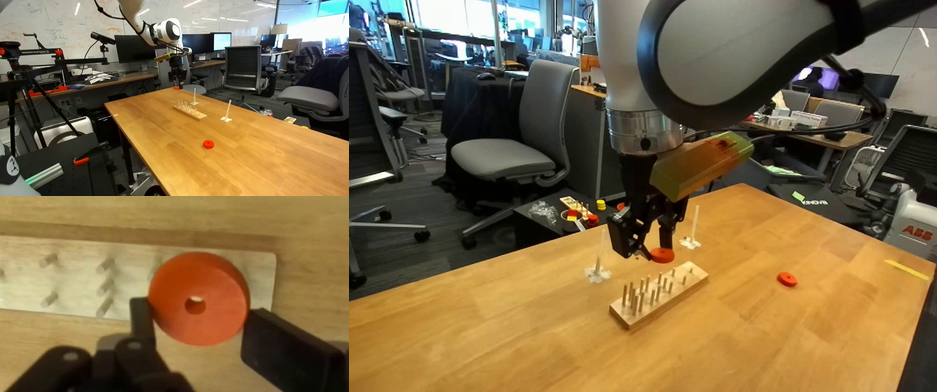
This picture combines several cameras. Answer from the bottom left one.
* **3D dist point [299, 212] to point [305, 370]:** 0.19 m.
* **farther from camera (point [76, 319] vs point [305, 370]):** Point [76, 319].
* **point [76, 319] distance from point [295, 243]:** 0.16 m.
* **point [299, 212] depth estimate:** 0.28 m.
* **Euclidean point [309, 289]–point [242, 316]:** 0.15 m.
